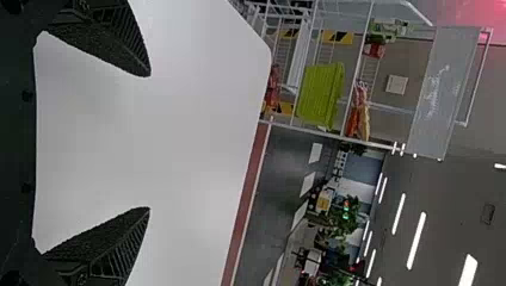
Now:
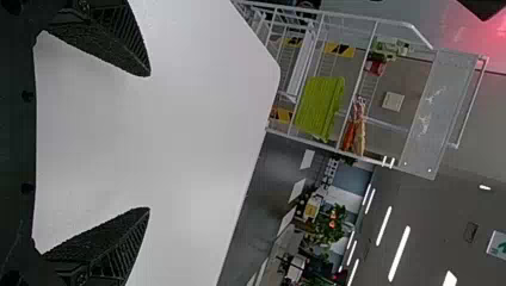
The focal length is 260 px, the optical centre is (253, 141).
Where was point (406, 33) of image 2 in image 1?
[403, 12]
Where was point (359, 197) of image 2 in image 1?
[372, 187]
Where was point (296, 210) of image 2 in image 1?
[308, 204]
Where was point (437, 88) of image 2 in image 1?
[440, 67]
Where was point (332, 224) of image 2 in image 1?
[345, 216]
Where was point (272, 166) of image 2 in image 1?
[280, 161]
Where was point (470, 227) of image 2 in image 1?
[487, 208]
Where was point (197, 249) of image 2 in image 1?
[197, 237]
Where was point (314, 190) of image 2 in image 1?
[325, 182]
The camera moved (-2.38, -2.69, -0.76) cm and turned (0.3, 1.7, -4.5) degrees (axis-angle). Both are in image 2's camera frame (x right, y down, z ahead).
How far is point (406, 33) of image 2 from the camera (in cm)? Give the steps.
Match in image 1: (403, 12)
Lens distortion: small
With the camera's turn undone = (403, 12) rotated by (-0.3, -1.7, 4.5) degrees = (402, 27)
Disparity in y = 27 - 33 = -6 px, too small to triangulate
Estimated depth ~ 188.8 cm
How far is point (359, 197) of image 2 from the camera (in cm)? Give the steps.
Match in image 1: (372, 187)
Lens distortion: small
With the camera's turn undone = (372, 187) rotated by (-0.3, -1.7, 4.5) degrees = (359, 197)
Disparity in x = 359 - 359 = 0 px, too small to triangulate
Estimated depth ~ 977.2 cm
